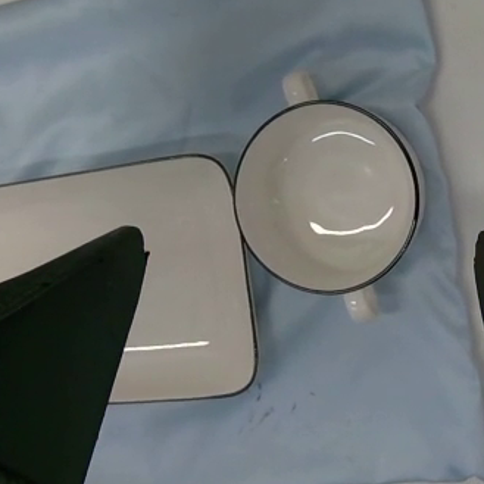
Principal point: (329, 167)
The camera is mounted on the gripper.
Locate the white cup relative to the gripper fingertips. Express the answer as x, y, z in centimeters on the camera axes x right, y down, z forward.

(0.5, -1.2, 20.6)

